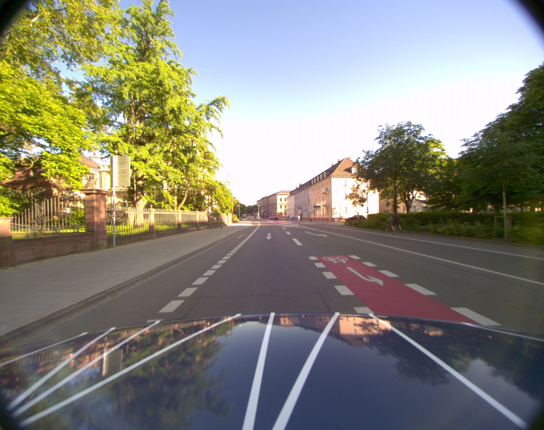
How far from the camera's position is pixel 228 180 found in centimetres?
2608

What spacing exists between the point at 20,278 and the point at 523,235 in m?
21.3

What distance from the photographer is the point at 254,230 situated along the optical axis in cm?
2380

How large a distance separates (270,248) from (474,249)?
381 inches

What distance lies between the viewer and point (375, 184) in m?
21.9

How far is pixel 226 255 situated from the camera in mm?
8704

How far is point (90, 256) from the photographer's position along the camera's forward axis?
26.4 ft

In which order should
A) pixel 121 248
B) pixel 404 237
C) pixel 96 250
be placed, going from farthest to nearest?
pixel 404 237, pixel 121 248, pixel 96 250

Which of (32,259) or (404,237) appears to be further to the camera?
(404,237)

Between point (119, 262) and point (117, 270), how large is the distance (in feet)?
3.97

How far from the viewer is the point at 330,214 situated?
48878mm

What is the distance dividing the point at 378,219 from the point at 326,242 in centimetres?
1353

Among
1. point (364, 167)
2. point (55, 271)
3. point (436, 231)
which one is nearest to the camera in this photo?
point (55, 271)

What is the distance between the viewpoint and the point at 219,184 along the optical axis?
2625cm

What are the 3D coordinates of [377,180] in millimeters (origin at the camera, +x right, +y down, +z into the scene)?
(11256, -3896, 20521)

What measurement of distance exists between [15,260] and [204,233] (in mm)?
12188

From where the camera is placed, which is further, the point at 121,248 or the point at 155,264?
the point at 121,248

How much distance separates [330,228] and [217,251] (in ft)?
55.0

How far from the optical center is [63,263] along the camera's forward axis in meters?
6.81

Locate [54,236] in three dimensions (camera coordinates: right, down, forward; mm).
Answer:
(-9961, 891, 8712)

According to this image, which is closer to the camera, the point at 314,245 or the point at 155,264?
the point at 155,264

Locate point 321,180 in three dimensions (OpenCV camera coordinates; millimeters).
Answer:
(13380, -10146, 53335)

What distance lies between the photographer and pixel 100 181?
3275 cm
